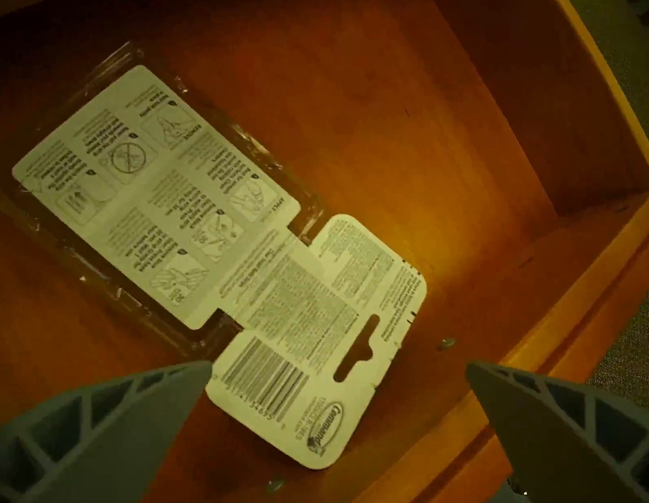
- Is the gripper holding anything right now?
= No, it looks empty.
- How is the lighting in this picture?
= Dim, with a yellowish tint.
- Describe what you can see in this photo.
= A retail package with a white printed card and a clear plastic shell lies inside an orange-brown wooden drawer or tray. The card has printed instructions, small pictures, a barcode and a hanging slot. Two grey gripper fingers reach in from the bottom corners, and some carpet shows at the right edge.
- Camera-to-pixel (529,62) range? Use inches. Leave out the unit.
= 9.4
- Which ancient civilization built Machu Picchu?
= The Inca.
